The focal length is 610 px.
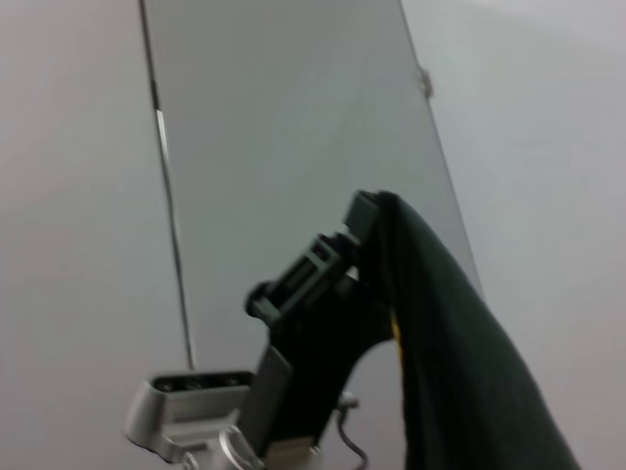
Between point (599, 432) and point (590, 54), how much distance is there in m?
0.42

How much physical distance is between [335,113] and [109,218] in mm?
335

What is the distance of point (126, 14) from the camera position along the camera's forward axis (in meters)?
0.80

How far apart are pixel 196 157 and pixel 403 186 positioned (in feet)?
0.93

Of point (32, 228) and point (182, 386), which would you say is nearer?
point (182, 386)

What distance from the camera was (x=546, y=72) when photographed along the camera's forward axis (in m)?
0.74

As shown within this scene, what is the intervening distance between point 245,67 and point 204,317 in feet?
1.14

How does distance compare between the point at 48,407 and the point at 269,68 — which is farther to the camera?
the point at 269,68

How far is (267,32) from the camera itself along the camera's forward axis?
85.9 centimetres

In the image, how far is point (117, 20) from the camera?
0.80 metres

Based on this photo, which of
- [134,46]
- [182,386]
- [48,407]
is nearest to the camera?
[182,386]

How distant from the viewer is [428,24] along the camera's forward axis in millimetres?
953

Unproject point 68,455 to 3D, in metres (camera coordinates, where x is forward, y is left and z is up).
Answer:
(0.622, 0.246, -0.222)

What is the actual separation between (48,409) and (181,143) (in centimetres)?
33.8

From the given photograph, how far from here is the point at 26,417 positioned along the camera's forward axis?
2.051 ft

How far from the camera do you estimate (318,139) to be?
2.704ft

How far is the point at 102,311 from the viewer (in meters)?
0.68

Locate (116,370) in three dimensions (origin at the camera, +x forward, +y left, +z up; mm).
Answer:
(661, 212, -146)

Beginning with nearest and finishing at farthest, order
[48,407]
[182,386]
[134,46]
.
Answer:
[182,386] < [48,407] < [134,46]

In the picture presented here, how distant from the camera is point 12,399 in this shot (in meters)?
0.63

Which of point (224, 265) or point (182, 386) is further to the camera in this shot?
point (224, 265)

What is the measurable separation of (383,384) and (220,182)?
317 millimetres

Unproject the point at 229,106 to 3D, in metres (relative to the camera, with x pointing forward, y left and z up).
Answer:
(0.800, 0.109, 0.169)
